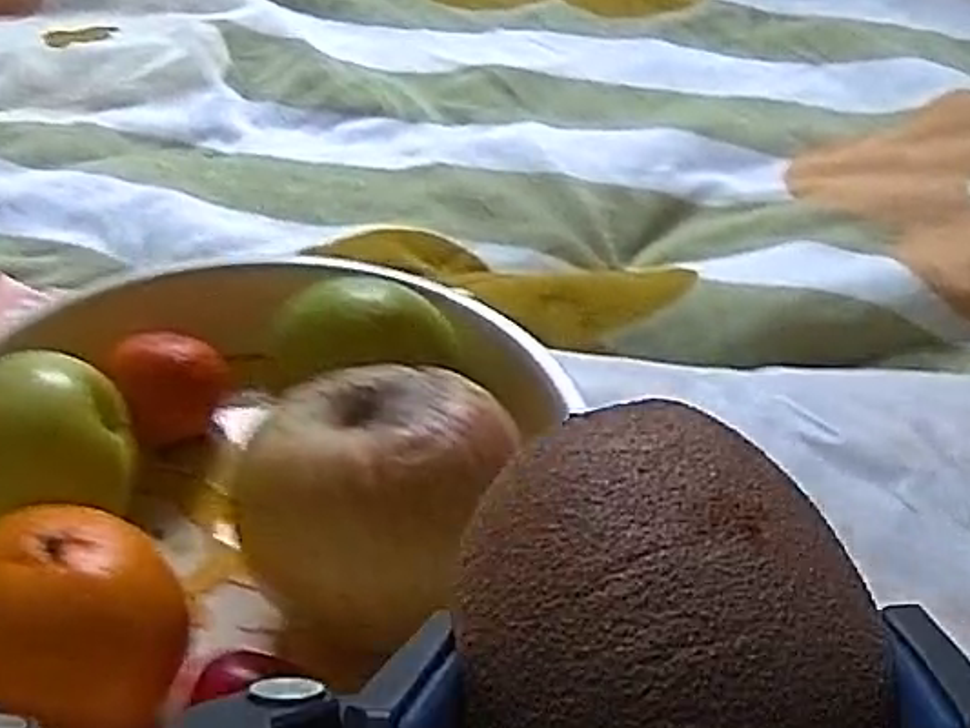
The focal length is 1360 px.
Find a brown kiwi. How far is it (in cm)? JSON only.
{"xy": [674, 672], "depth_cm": 12.4}
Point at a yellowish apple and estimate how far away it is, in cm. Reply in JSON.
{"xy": [364, 490], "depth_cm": 30.0}
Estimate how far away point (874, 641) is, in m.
0.134
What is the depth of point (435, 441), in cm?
30.9
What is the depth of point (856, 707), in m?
0.127
